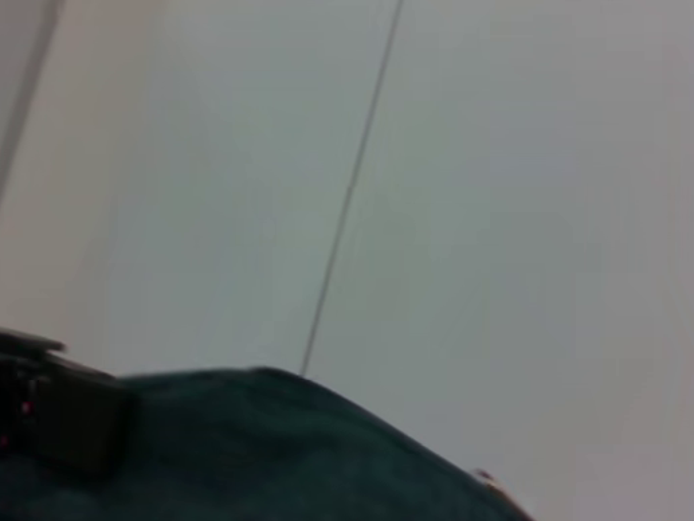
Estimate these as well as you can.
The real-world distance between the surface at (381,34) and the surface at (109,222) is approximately 336 millimetres.
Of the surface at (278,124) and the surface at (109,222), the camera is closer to the surface at (278,124).
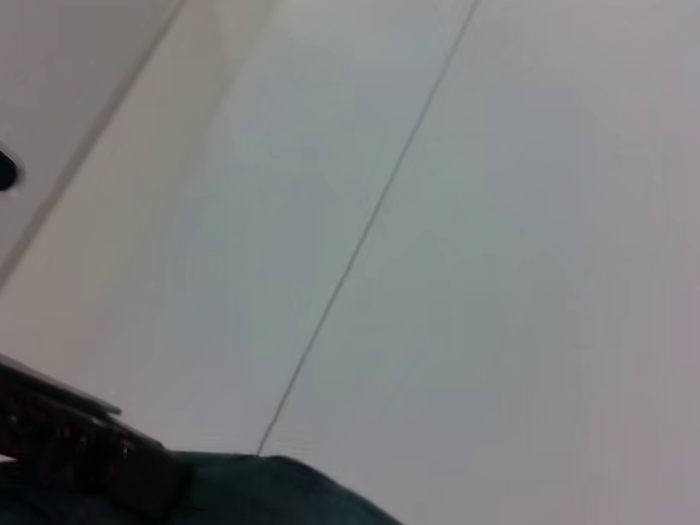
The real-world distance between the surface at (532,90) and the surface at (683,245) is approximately 196 millimetres.
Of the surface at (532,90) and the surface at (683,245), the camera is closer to the surface at (683,245).
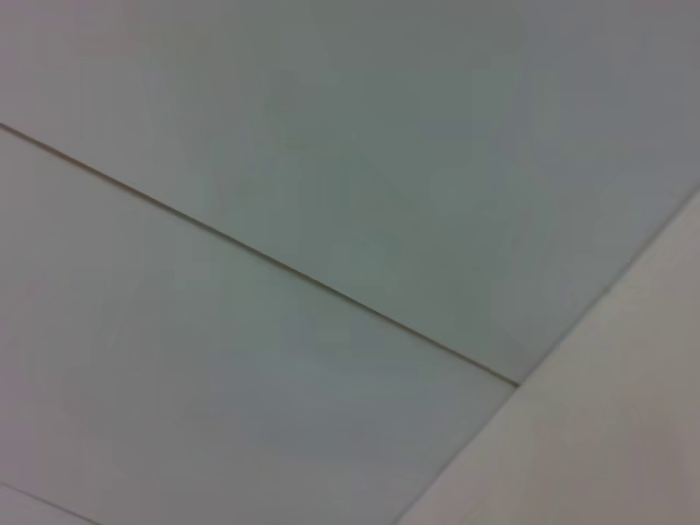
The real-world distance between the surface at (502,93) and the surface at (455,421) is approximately 244 millimetres.
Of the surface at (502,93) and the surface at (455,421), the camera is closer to the surface at (502,93).
